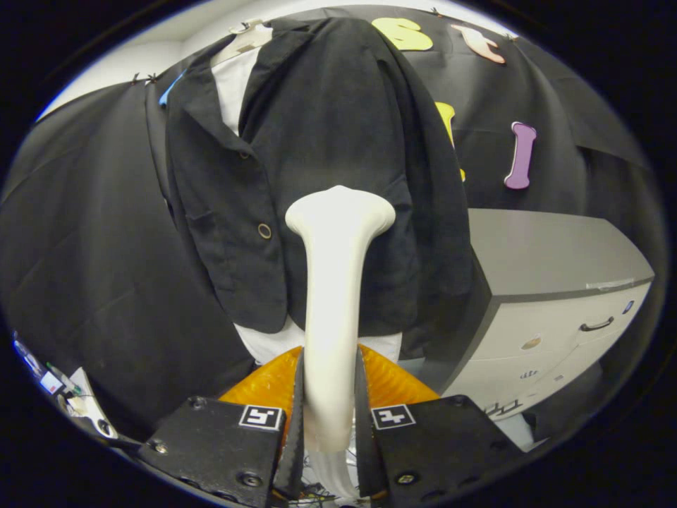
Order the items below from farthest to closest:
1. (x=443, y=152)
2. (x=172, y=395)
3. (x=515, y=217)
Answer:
(x=172, y=395) > (x=515, y=217) > (x=443, y=152)

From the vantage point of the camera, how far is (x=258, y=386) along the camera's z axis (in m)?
0.084

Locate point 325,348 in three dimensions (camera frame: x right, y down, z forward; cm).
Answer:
(-0.7, 5.8, 11.3)

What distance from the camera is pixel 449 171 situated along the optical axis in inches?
8.41

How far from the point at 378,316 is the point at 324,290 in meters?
0.184

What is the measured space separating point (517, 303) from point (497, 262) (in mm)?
70

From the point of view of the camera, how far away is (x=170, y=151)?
268 millimetres

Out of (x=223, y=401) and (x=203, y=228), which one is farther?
(x=203, y=228)

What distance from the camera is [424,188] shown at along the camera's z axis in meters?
0.247

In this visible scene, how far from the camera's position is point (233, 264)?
0.310 meters

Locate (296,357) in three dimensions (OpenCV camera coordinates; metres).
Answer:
(-0.025, 0.070, 0.120)

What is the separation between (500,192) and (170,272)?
1379 mm

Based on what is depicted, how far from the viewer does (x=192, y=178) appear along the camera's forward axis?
0.890 feet

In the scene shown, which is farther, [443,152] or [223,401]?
[443,152]

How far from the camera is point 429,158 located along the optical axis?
0.724 ft

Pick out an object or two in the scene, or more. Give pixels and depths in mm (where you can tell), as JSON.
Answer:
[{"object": "dark jacket", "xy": [326, 141], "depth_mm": 232}, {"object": "white garment steamer", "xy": [333, 296], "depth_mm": 129}, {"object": "grey cabinet", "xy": [552, 282]}]

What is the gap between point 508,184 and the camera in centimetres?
56.2

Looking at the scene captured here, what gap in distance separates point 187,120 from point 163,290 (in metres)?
0.910
